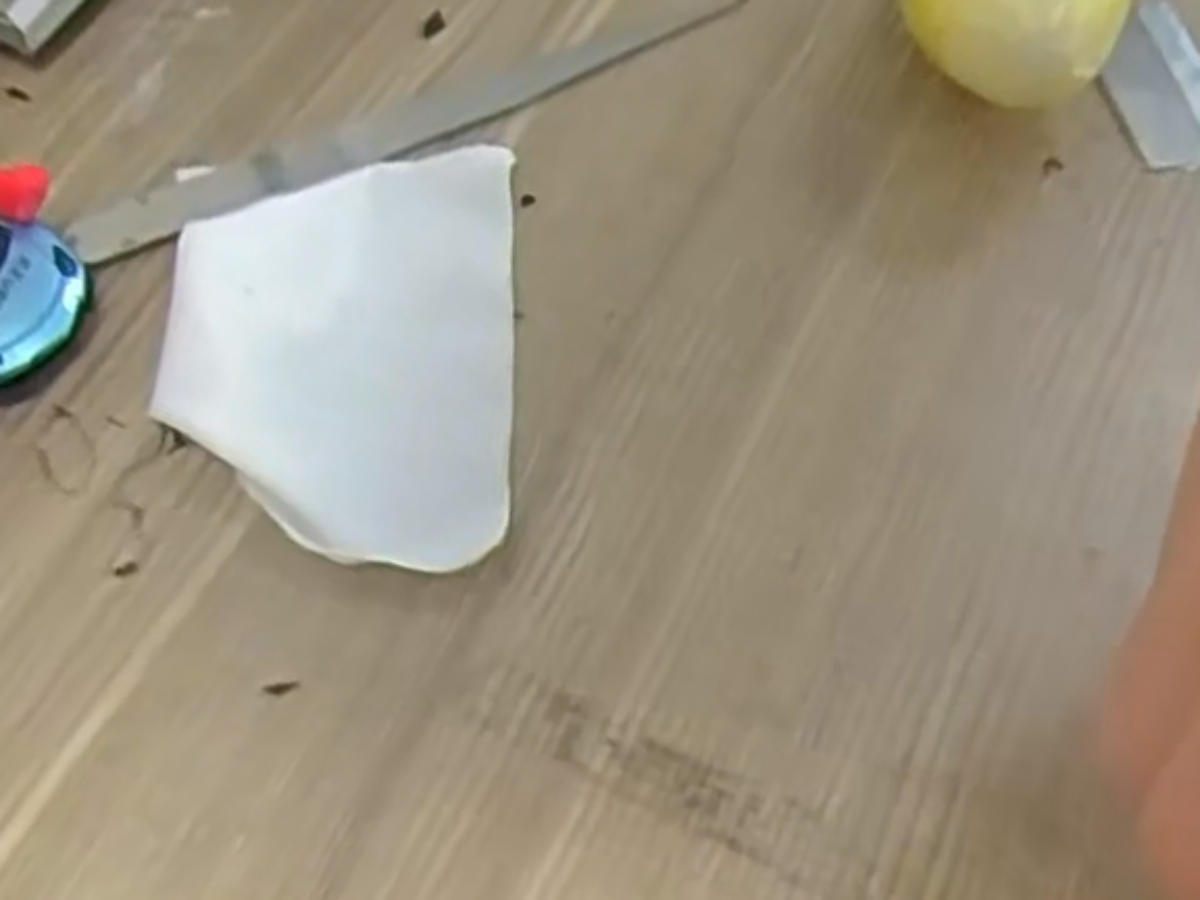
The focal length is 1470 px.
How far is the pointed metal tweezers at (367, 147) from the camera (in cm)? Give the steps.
Edge pixels: (73, 244), (744, 3)
Actual size across the line of sight ≈ 12.5 cm
Size in pixels = √((744 - 73)² + (244 - 3)²) = 713 px
Distance from the camera = focal length · actual size / size in pixels = 1470 · 12.5 / 713 = 25.8 cm
